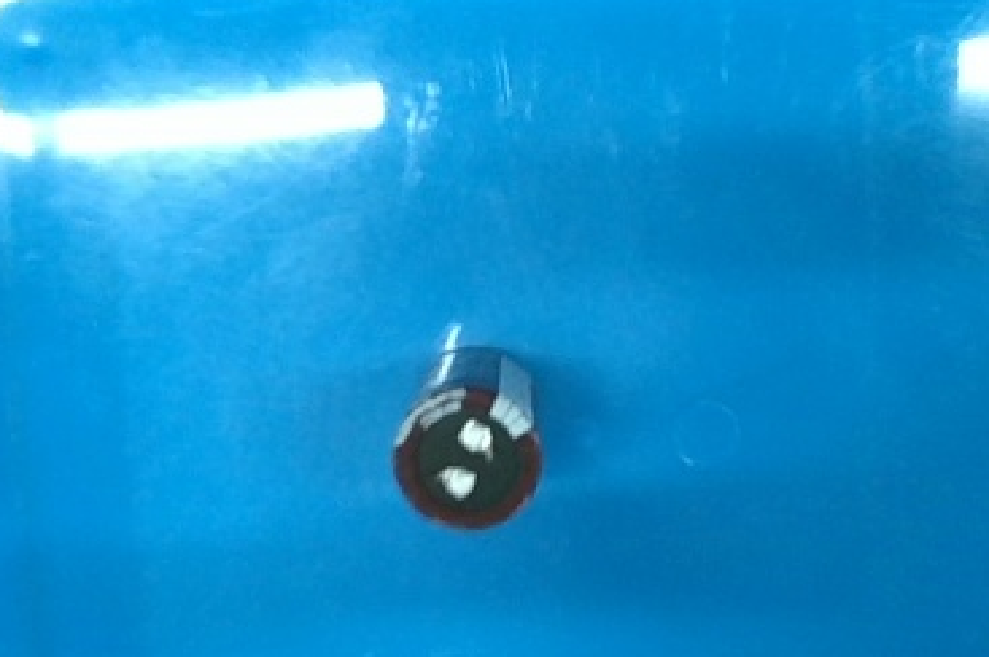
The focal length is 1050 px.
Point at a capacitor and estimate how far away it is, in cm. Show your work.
Location: (467, 451)
Edge pixels: (397, 438), (537, 438)
Apparent size = 537 - 397 = 140 px
Physical size ≈ 2.8 cm
Distance = focal length * physical size / apparent size = 1050 * 2.8 / 140 = 21.0 cm
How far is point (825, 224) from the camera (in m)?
0.24
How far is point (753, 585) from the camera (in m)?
0.26
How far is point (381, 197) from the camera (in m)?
0.25
